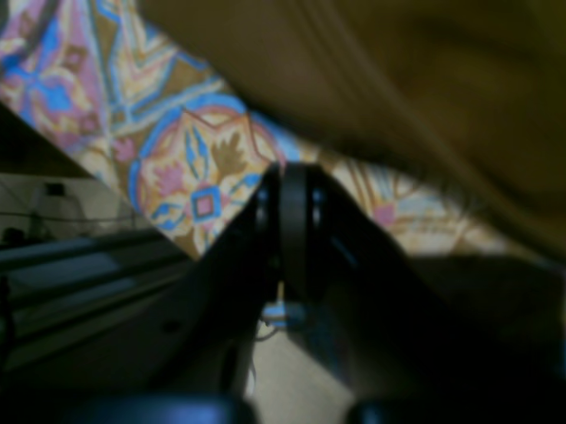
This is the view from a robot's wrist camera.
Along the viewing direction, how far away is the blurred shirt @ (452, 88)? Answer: About 9.3 cm.
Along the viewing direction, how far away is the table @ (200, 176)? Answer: About 13.4 cm.
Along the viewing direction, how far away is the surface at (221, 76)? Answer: About 12.6 cm.
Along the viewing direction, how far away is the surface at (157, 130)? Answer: About 14.2 cm.
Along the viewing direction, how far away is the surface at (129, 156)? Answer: About 15.0 cm.
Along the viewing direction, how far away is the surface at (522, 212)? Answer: About 8.8 cm.
